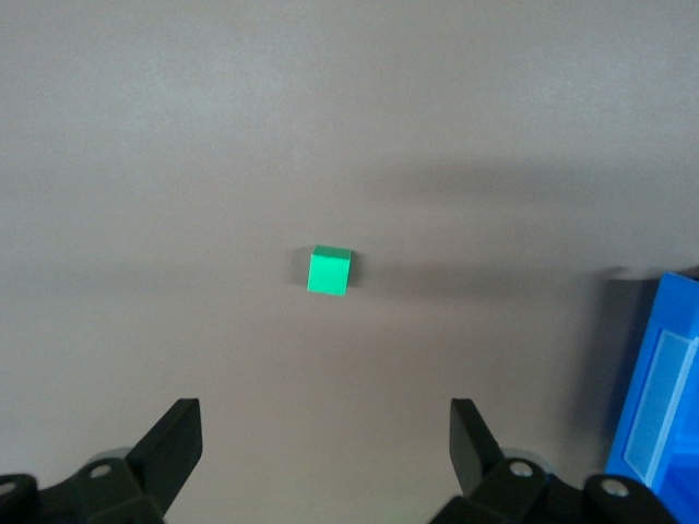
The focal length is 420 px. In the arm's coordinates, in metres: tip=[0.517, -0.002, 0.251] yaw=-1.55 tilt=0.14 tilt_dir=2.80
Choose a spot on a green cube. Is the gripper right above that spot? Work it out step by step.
Green cube: at (329, 272)
Spot straight below the gripper: (354, 273)
Error right in the picture ≈ -0.022 m
Error up in the picture ≈ 0.009 m
Picture right, in the arm's axes = (cos(yaw), sin(yaw)) = (cos(-1.55), sin(-1.55)) = (0.021, -1.000)
Picture up, in the arm's axes = (-sin(yaw), cos(yaw)) = (1.000, 0.021)
Move = error right * picture right + error up * picture up = -0.022 * (0.021, -1.000) + 0.009 * (1.000, 0.021) = (0.009, 0.022) m
Target = tip + move = (0.517, -0.002) + (0.009, 0.022) = (0.526, 0.020) m
Length of the move = sqrt(0.009^2 + 0.022^2) = 0.024 m
Lined up (within 0.02 m)? 0.024 >= 0.02, so no
